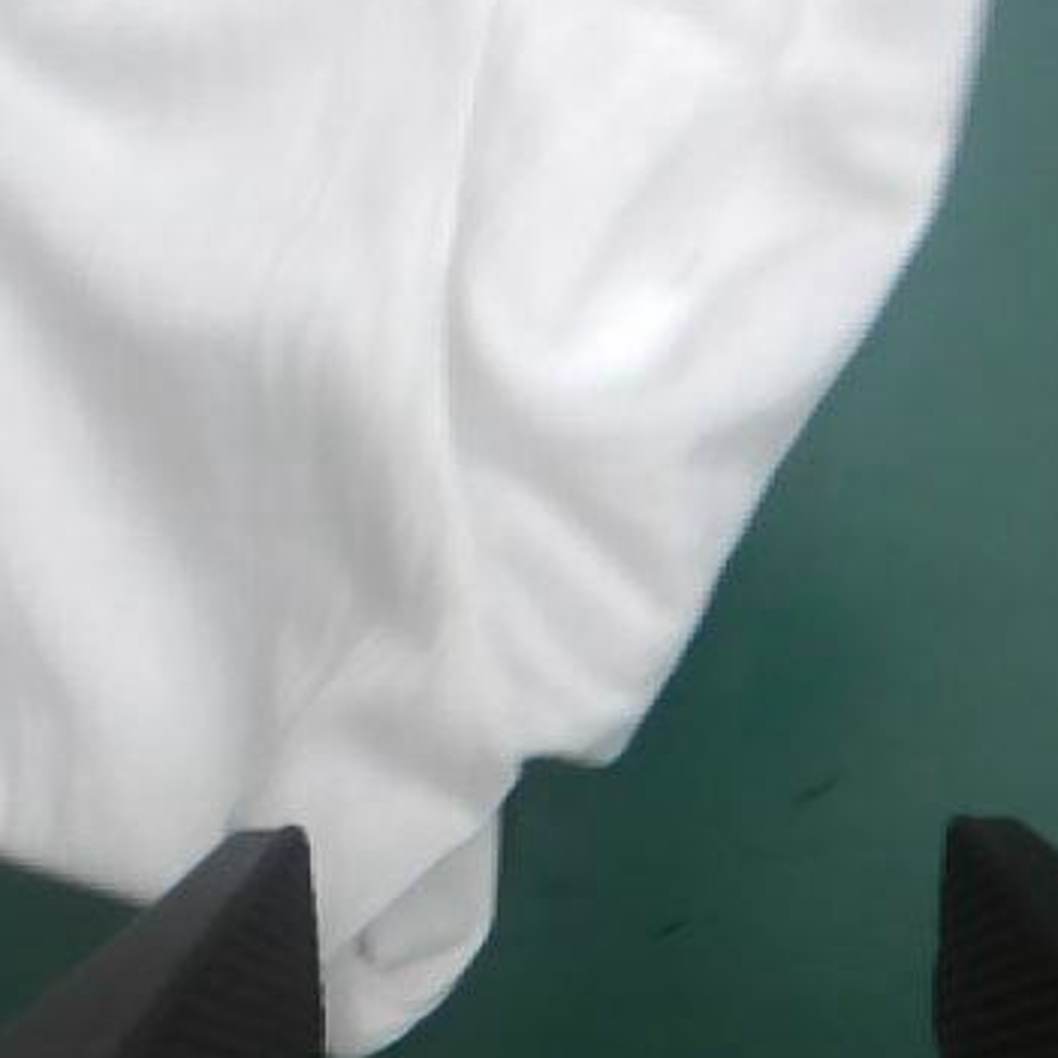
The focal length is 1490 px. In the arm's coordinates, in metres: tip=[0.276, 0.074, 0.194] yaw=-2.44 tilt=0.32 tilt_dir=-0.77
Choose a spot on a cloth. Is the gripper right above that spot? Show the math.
Cloth: at (239, 339)
Going straight down, the gripper lands at: (621, 724)
Error right in the image: about -0.060 m
Error up in the image: about 0.057 m
Image right, in the arm's axes = (cos(yaw), sin(yaw)) = (cos(-2.44), sin(-2.44)) = (-0.764, -0.645)
Image up, in the arm's axes = (-sin(yaw), cos(yaw)) = (0.645, -0.764)
Move = error right * image right + error up * image up = -0.060 * (-0.764, -0.645) + 0.057 * (0.645, -0.764) = (0.083, -0.005) m
New position = tip + move = (0.276, 0.074) + (0.083, -0.005) = (0.359, 0.069) m
Length of the move = sqrt(0.083^2 + (-0.005)^2) = 0.083 m
Lined up (within 0.02 m)? 0.083 >= 0.02, so no
